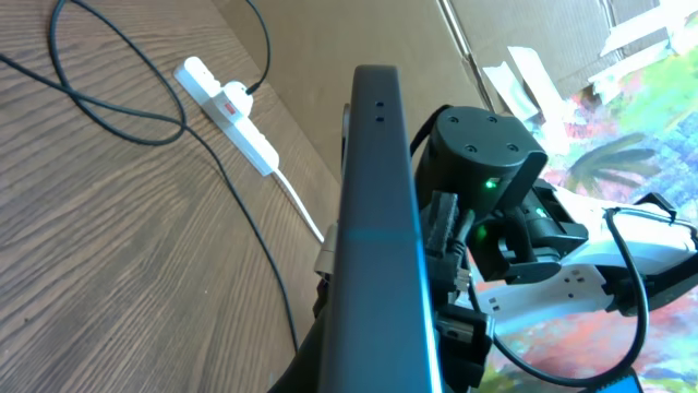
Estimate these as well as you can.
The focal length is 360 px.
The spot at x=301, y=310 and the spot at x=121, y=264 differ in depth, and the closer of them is the spot at x=121, y=264.
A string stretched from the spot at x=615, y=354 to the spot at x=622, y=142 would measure 34.5 inches.
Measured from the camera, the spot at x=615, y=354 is 51.6 inches away.
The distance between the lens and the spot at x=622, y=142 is 36.0 inches.
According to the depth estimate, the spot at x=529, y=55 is 31.9 inches from the camera.
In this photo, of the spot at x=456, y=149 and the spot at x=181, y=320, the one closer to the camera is the spot at x=456, y=149.
